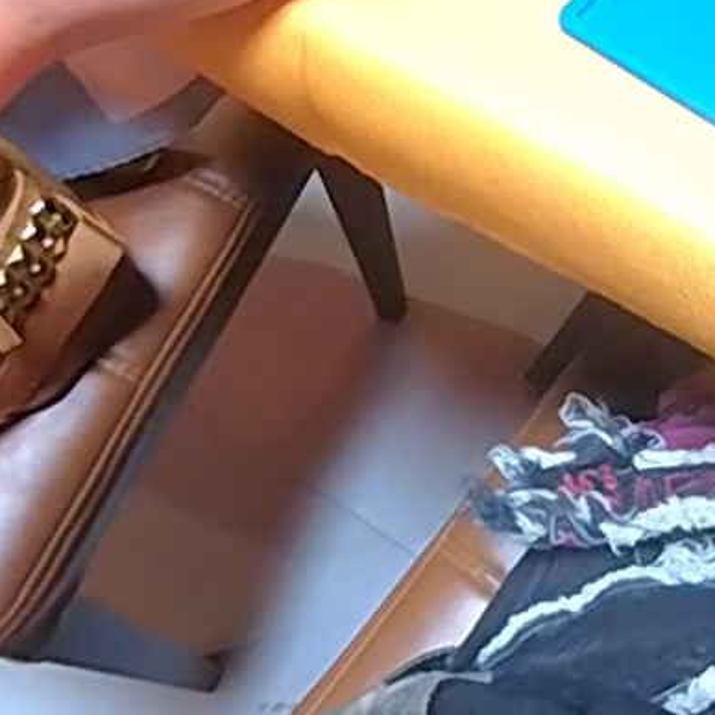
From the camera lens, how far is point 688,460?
1.331 ft

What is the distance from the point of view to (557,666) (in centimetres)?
37.0

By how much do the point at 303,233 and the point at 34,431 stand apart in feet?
1.750

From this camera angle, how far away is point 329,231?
44.32 inches

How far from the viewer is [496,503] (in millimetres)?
428

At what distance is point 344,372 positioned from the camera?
1091mm

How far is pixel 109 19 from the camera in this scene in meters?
0.315

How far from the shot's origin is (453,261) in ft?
3.920

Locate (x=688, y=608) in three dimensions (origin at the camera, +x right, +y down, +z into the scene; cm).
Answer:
(11.0, 8.3, 34.8)

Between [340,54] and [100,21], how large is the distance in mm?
70

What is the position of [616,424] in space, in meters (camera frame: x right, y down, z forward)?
(0.108, 0.028, 0.433)

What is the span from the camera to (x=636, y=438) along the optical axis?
0.422 m

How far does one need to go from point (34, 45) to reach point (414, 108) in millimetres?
110

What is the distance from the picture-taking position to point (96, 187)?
0.660m

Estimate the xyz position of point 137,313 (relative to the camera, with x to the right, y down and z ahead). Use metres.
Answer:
(-0.122, -0.028, 0.629)
